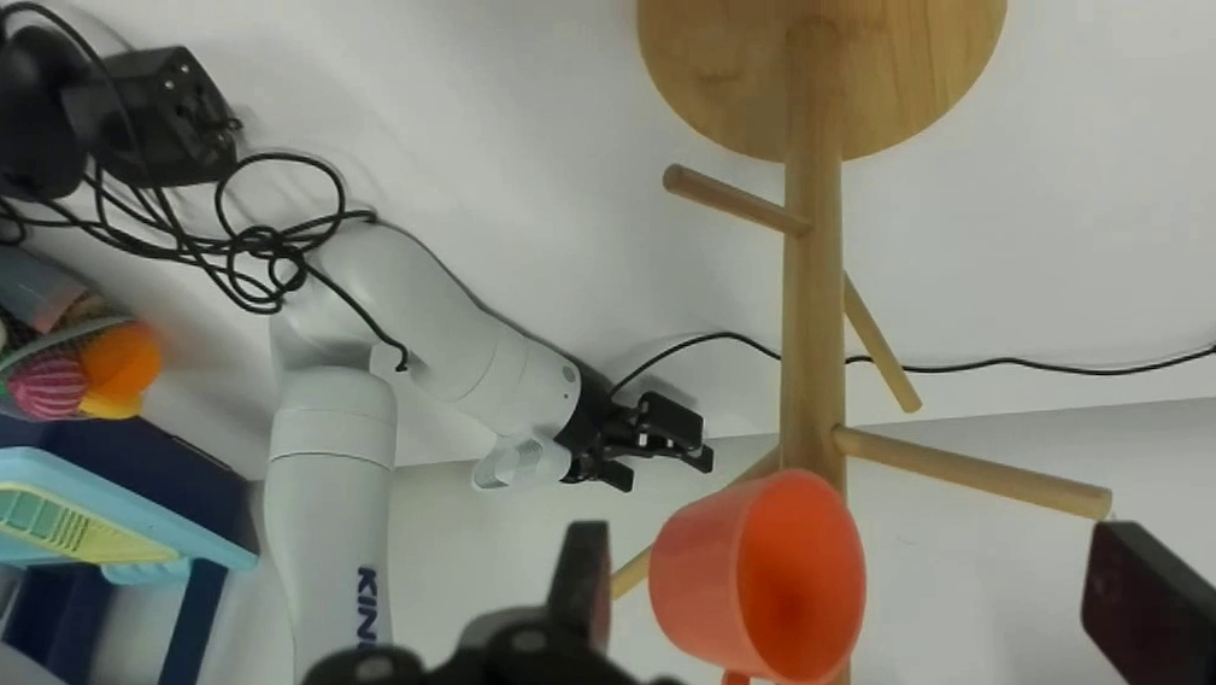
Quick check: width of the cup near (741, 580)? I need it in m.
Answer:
about 0.061 m
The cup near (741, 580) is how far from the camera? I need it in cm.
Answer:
about 23.6 cm
